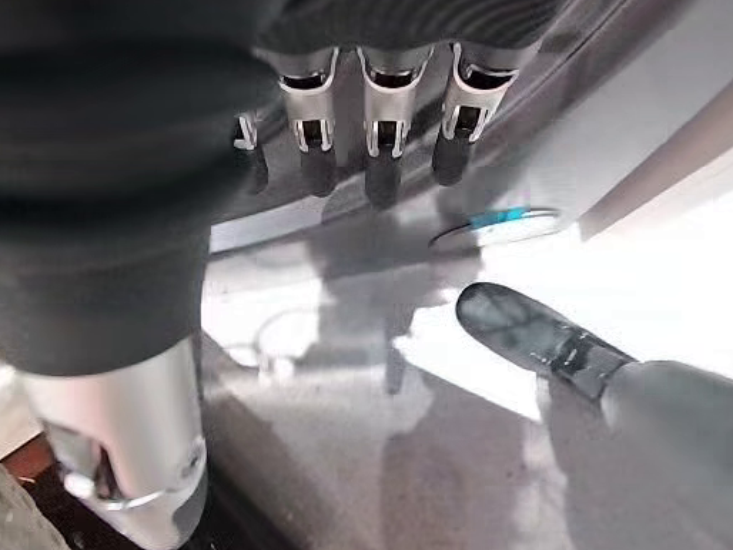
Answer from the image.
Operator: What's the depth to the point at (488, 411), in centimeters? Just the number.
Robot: 54.9
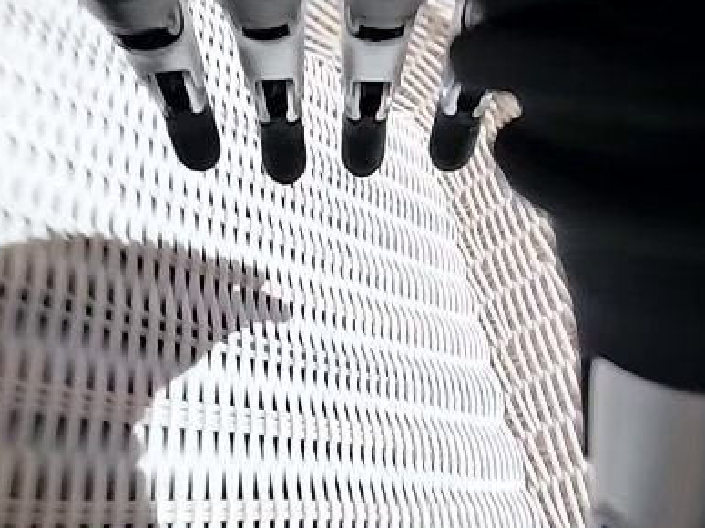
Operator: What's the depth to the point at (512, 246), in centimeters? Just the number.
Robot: 32.2
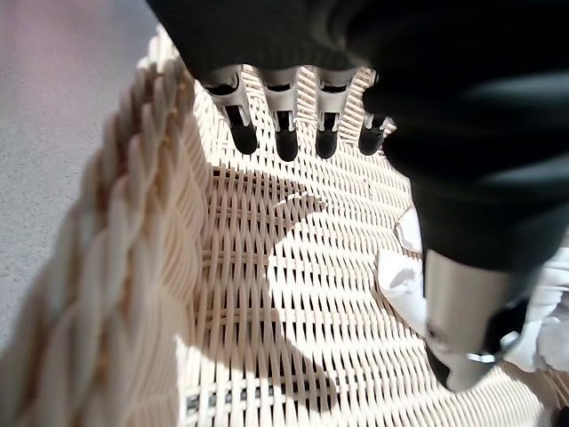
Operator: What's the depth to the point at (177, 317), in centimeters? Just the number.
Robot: 9.1
